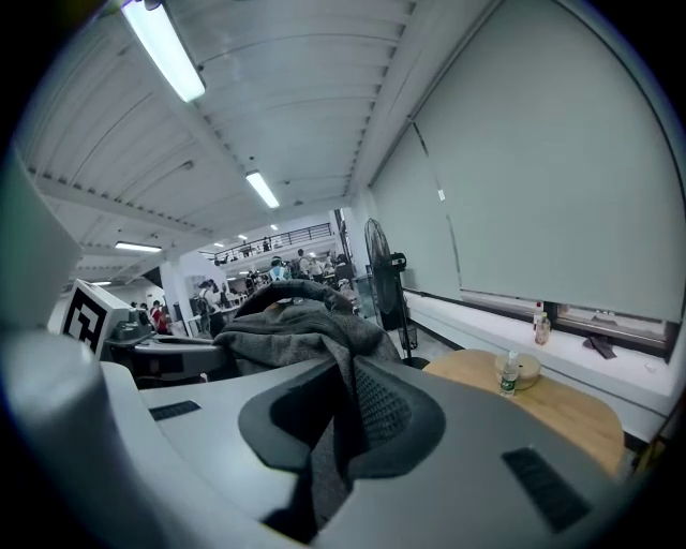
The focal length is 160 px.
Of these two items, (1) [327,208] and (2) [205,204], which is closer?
(2) [205,204]

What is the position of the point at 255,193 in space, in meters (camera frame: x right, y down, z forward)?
(-1.936, -1.788, 3.078)

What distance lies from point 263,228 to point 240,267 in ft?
4.615

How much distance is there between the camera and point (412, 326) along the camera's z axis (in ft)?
8.035

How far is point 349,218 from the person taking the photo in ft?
14.402

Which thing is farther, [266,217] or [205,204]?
[266,217]

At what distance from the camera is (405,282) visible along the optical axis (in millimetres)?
3090

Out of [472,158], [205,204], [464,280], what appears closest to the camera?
[472,158]

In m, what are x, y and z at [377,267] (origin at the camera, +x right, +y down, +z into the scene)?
(0.304, -0.072, 1.462)

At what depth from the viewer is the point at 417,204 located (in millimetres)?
2138

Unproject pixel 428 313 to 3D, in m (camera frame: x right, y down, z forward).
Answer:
(1.201, 0.549, 2.155)

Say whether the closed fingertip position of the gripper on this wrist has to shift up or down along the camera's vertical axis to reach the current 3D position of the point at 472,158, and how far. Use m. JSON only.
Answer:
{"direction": "up", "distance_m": 1.148}

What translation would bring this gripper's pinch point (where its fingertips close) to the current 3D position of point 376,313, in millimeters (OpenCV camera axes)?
(664, 725, 3120)

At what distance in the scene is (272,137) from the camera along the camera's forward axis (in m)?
1.887

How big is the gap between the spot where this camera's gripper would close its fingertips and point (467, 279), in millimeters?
2023

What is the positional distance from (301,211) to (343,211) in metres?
1.143

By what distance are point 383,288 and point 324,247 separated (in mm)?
3291

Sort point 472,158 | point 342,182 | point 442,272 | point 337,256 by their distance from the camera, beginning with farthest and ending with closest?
point 337,256 > point 342,182 > point 442,272 > point 472,158

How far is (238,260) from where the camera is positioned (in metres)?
4.489

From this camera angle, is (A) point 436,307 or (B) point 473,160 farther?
(A) point 436,307

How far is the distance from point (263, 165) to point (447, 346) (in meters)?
4.107

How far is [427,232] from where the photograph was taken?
82.86 inches

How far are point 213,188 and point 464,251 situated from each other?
4.175 metres

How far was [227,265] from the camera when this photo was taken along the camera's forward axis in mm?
4539

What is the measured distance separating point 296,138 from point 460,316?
334.5 centimetres

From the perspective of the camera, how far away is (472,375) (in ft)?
2.328

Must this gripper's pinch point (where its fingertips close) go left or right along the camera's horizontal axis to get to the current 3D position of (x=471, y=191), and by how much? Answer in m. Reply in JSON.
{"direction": "right", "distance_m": 1.237}
